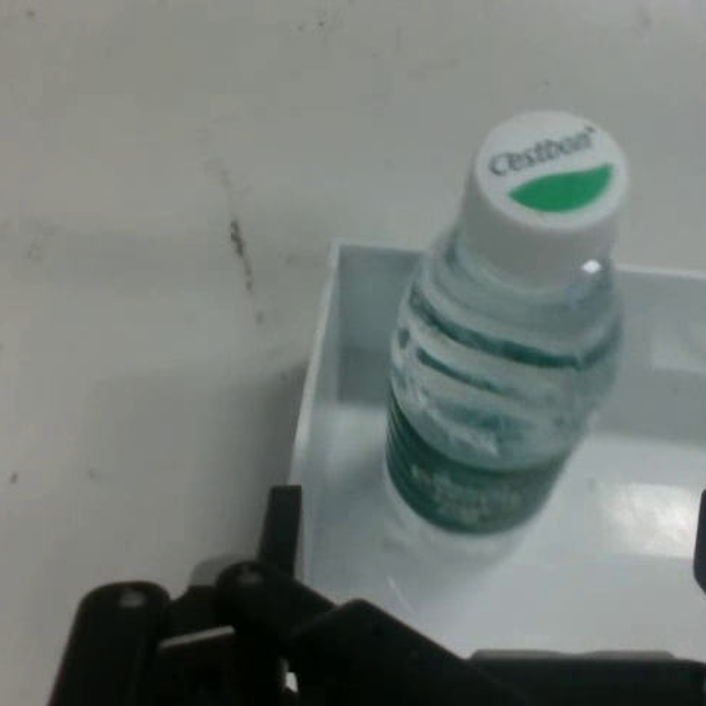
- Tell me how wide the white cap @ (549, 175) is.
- Around 1.4 inches
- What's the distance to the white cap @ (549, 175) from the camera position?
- Around 8.0 inches
